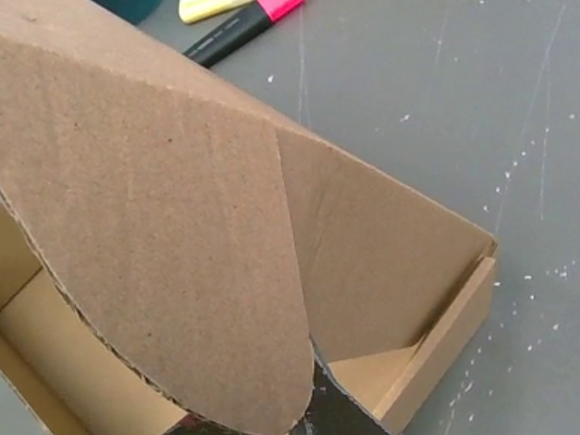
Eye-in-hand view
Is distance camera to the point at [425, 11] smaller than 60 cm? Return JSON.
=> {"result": true}
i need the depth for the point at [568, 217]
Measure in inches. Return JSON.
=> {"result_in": 12.3}
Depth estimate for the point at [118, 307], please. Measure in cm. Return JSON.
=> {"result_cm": 7.0}
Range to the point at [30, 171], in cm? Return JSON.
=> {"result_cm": 6.6}
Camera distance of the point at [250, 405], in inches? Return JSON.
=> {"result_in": 3.3}
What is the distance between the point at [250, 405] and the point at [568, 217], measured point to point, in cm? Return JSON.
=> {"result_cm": 27.7}
